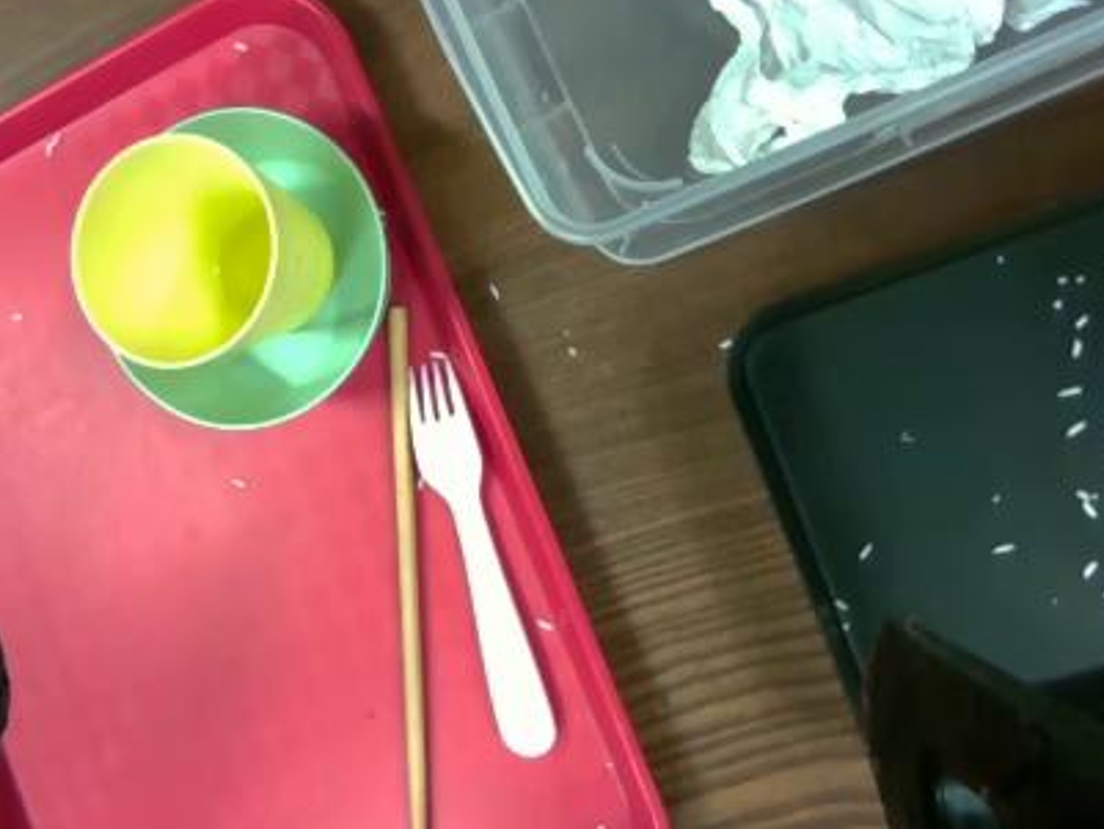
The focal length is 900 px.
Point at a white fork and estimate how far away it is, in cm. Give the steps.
Position in the image: (450, 458)
Edge pixels: (422, 363), (531, 756)
Span in pixels = sqrt((531 - 422)^2 + (756 - 363)^2) = 408 px
True span: about 16.0 cm
Distance from the camera = focal length * true span / span in pixels = 900 * 16.0 / 408 = 35.3 cm
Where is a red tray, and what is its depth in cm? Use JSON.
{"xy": [185, 593], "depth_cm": 39.2}
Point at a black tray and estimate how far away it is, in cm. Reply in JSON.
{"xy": [901, 370], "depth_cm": 32.0}
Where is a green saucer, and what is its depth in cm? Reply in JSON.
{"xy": [271, 378], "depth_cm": 34.0}
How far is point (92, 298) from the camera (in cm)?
30.1
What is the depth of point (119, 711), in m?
0.40
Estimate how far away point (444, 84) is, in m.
0.36
